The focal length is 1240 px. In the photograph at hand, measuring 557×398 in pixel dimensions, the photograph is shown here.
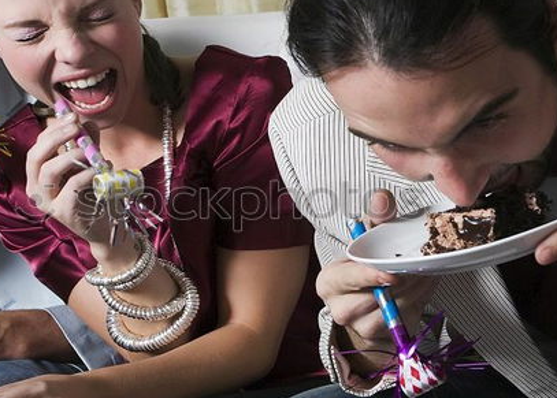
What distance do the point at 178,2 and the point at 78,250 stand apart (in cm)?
102

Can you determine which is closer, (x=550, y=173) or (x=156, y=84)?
(x=550, y=173)

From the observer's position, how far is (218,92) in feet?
5.65

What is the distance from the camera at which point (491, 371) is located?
146 centimetres

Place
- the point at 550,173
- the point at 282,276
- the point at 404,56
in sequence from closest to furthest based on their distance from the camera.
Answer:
the point at 404,56, the point at 550,173, the point at 282,276

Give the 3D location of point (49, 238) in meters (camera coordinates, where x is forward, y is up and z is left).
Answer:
(1.78, -0.06, 0.33)

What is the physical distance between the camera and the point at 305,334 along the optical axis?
1764 mm

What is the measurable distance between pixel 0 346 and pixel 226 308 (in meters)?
0.35

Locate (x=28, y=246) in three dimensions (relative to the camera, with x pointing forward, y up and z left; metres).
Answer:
(1.80, -0.07, 0.37)

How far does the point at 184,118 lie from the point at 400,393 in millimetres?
544

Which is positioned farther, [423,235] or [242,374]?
[242,374]

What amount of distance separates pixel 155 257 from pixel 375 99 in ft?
1.64

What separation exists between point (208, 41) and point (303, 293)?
1.44ft

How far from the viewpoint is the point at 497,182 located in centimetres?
134

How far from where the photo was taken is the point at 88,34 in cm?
160

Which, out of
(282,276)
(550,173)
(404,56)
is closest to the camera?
(404,56)

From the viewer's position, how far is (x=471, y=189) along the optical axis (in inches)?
49.0

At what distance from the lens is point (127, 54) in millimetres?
1627

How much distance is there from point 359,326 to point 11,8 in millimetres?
622

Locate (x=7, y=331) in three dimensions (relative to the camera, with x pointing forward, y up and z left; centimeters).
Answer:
(179, -19, 39)

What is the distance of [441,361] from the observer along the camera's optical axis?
1394 millimetres

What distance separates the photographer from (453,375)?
146 cm
